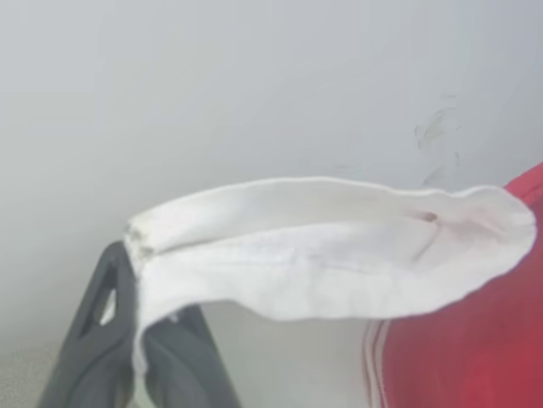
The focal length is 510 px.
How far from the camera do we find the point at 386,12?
0.80 m

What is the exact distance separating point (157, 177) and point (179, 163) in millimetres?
36

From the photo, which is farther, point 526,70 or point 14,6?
point 526,70

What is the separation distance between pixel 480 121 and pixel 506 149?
97 millimetres

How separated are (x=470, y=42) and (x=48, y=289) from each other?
2.499 ft

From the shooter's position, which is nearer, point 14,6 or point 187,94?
point 14,6

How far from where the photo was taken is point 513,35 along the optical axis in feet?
3.10

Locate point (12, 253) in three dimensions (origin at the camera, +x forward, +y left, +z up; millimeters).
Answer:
(620, 339, -65)

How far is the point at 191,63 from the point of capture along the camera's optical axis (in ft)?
2.20

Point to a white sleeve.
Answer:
(316,250)

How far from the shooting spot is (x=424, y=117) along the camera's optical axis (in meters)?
0.90

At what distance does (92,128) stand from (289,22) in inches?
12.11

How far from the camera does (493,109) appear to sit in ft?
3.20

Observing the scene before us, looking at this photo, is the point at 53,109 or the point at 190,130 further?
the point at 190,130

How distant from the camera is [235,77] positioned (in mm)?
710

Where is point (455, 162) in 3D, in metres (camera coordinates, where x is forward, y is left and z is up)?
(0.973, -0.312, 0.071)

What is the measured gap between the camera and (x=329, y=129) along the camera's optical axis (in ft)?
2.67

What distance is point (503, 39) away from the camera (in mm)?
937
